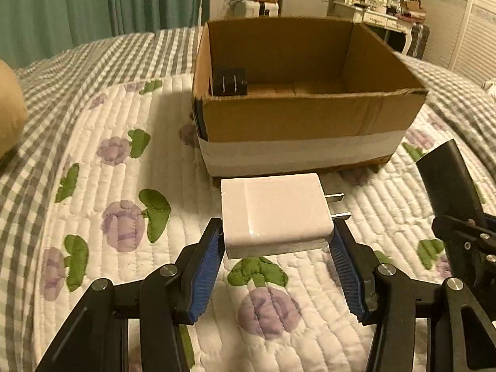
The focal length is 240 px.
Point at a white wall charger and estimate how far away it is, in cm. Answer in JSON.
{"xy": [276, 214], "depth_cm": 11.0}
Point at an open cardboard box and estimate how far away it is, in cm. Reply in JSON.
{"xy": [306, 125], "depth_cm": 19.2}
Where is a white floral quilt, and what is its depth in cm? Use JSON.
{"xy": [128, 208], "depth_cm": 18.3}
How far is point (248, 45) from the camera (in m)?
0.308
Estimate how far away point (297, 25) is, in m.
0.300
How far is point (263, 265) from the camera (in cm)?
18.8
